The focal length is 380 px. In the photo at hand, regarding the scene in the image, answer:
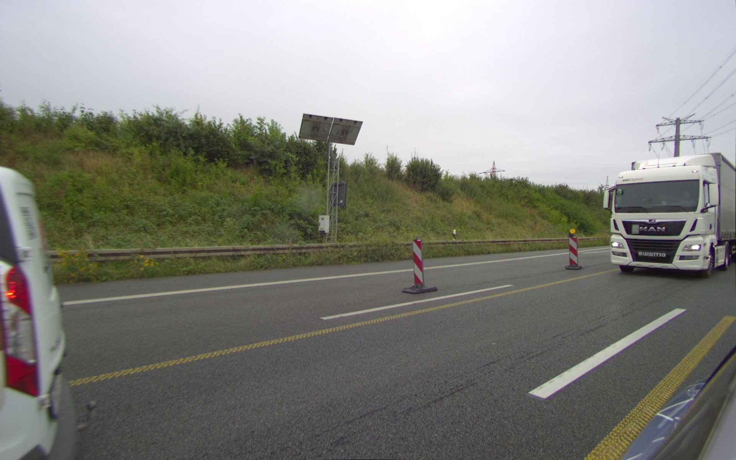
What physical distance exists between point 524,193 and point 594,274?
1440 inches

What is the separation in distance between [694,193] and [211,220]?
17.8 meters

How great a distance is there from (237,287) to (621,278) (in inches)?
422

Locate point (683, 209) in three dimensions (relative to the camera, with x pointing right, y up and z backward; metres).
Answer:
(9.60, 0.46, -11.41)

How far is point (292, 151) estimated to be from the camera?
2418 cm

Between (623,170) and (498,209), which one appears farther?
(498,209)

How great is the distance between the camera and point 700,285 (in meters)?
9.92

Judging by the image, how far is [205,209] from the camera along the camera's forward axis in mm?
16719

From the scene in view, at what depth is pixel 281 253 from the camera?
45.8 ft

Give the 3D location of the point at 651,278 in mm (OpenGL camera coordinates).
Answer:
(8451, -1490, -11155)

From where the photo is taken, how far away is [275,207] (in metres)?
19.2

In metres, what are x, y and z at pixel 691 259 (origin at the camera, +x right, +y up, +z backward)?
(9.74, -0.97, -11.28)

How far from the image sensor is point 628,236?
493 inches

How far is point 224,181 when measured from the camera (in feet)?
66.4

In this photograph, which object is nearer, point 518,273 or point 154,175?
point 518,273

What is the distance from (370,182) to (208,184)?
37.9 ft

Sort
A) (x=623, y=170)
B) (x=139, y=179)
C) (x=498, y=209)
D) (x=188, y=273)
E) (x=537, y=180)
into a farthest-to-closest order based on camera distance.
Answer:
(x=537, y=180) > (x=498, y=209) > (x=139, y=179) > (x=623, y=170) > (x=188, y=273)

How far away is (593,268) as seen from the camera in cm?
1407

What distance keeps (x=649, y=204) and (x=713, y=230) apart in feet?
6.25

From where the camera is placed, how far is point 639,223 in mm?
12229

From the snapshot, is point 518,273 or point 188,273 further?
point 518,273

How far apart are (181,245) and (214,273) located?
6.59ft

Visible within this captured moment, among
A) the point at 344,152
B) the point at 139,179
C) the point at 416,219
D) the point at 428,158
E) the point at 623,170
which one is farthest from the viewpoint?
the point at 428,158
